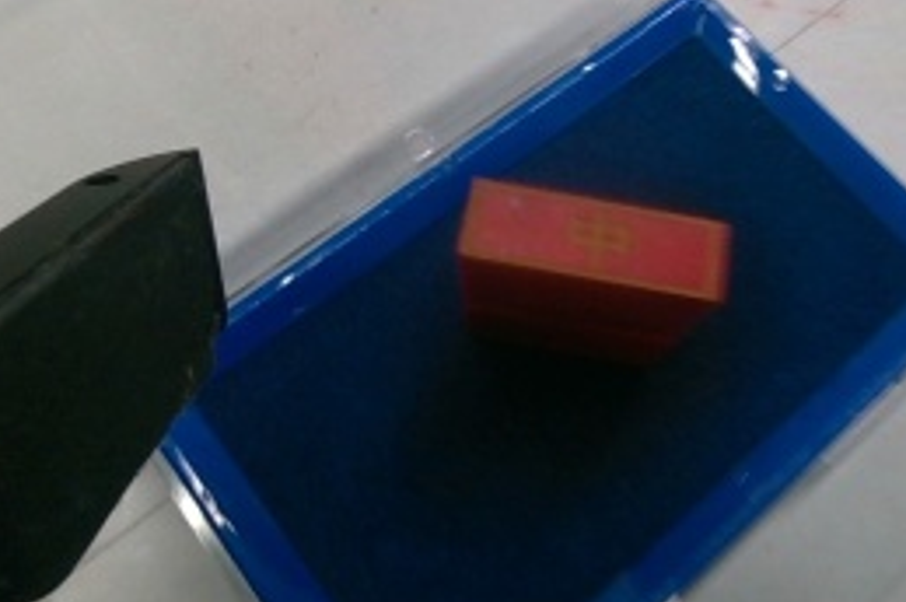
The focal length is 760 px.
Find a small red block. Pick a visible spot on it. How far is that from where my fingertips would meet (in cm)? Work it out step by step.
Where the fingertips would meet: pixel (575, 215), depth ≈ 10.8 cm
Small red block: pixel (596, 264), depth ≈ 10.4 cm
Ahead = object depth − fingertip depth = 10.4 − 10.8 = -0.4 cm
Right of the fingertips ≈ 0.3 cm
Down from the fingertips ≈ 0.7 cm
Distance = √(ahead² + right² + down²) = √((-0.4)² + 0.3² + 0.7²) = 0.9 cm
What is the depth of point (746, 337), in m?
0.134
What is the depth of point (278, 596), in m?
0.116
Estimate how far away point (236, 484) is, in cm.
12.1
